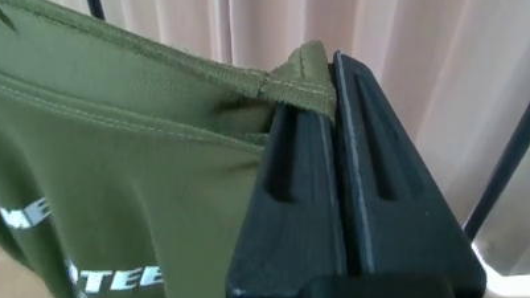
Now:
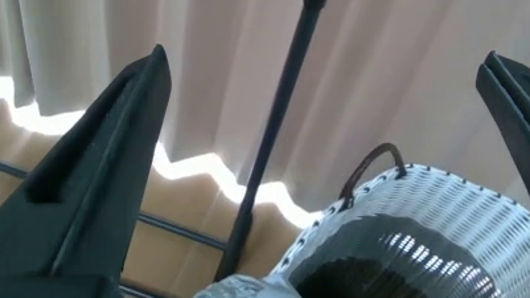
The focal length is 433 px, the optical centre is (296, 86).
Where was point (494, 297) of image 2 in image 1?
out of view
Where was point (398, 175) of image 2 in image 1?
out of view
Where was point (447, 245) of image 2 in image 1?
out of view
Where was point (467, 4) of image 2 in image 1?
out of view
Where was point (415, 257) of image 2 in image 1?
out of view
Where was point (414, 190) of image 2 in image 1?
out of view
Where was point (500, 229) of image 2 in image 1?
out of view
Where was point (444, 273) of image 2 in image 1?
out of view
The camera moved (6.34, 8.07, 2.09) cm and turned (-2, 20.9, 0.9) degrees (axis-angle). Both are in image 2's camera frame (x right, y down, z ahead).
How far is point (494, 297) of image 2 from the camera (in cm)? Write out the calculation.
Match in image 1: out of view, so can't triangulate
Depth ≈ 73.4 cm
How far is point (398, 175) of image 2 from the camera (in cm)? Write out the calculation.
Match in image 1: out of view, so can't triangulate
Depth ≈ 70.2 cm
